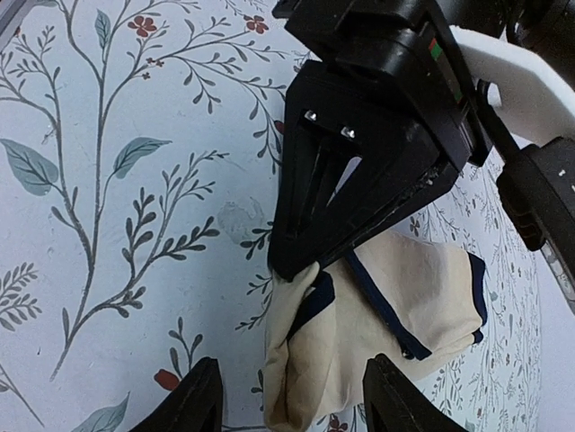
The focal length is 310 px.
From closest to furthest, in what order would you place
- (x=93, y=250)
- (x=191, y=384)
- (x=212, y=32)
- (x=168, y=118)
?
(x=191, y=384), (x=93, y=250), (x=168, y=118), (x=212, y=32)

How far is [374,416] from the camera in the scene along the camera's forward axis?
0.258ft

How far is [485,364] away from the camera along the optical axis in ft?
0.769

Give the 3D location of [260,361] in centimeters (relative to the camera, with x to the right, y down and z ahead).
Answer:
(-1.2, 6.3, 11.9)

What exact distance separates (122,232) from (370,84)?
0.098 m

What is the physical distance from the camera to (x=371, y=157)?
0.091 meters

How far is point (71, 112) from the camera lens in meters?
0.100

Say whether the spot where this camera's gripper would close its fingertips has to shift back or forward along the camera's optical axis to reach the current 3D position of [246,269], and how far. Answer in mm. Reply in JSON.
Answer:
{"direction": "forward", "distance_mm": 35}

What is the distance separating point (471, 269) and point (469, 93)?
0.195 metres

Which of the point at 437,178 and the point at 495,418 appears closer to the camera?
the point at 437,178

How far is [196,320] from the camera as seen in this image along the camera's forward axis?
11.0cm

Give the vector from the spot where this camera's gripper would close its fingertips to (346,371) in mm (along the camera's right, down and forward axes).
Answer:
(28, 27, 46)

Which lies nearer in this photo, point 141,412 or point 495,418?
point 141,412

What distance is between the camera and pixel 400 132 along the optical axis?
0.267ft

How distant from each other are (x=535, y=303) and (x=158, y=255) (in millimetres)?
571

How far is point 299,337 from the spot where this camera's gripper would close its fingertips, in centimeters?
1.9

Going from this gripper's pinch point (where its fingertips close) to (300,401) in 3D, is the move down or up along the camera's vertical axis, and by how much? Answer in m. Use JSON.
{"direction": "down", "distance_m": 0.022}

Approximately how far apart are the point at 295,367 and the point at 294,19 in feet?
0.411

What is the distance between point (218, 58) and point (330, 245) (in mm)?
116

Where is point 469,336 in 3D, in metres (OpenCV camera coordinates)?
(0.149, 0.101, 0.209)

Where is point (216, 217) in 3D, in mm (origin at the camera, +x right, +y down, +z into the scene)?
(-30, 2, 127)

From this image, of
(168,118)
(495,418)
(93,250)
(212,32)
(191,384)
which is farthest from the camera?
(495,418)

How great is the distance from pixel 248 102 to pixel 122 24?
8.2 centimetres

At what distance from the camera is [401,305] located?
173 millimetres

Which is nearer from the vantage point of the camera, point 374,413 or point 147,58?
point 374,413

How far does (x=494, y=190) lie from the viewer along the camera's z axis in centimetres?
35.6

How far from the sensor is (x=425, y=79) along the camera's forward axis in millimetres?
69
